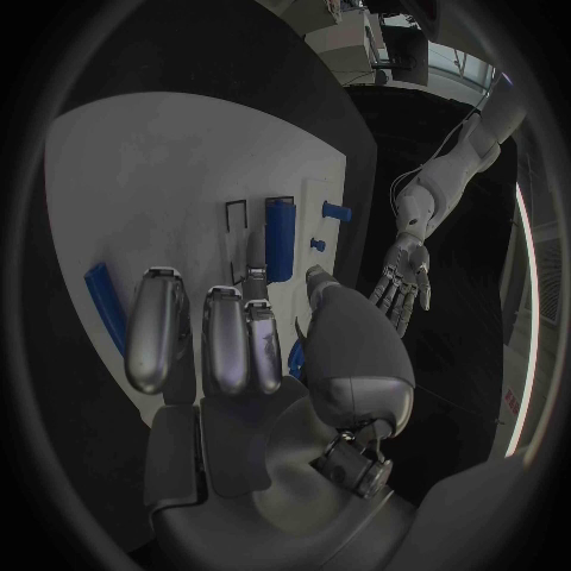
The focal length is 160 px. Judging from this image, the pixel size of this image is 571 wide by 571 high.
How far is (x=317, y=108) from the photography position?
16.9 centimetres

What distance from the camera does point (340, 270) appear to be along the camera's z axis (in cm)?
41.8

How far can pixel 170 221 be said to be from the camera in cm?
8.8

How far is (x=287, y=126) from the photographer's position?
0.464 ft

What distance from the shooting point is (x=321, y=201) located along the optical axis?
0.23 m

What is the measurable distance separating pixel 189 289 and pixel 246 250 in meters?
0.06

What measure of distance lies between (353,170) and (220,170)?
34.7cm

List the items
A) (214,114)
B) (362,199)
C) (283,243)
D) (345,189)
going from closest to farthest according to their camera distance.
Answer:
(214,114), (283,243), (345,189), (362,199)

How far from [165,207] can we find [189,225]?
2.0 centimetres

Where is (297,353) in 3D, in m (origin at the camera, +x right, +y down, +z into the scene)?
(0.032, 0.107, 0.299)

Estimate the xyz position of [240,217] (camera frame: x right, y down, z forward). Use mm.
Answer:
(-33, -45, 124)

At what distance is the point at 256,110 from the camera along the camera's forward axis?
110 millimetres

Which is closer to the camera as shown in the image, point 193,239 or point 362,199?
point 193,239

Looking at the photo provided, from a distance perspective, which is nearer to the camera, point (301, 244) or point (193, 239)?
point (193, 239)

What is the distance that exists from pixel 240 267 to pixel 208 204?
0.05 m

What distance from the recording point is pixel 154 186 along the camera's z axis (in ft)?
0.24

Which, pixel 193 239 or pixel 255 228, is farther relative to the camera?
pixel 255 228

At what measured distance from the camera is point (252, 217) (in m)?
0.14

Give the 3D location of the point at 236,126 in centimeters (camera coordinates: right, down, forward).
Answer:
(-3.7, -10.3, 10.2)

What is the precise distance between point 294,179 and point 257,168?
5.7cm

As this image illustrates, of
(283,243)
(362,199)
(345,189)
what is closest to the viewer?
(283,243)

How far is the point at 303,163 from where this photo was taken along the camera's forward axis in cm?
17.7
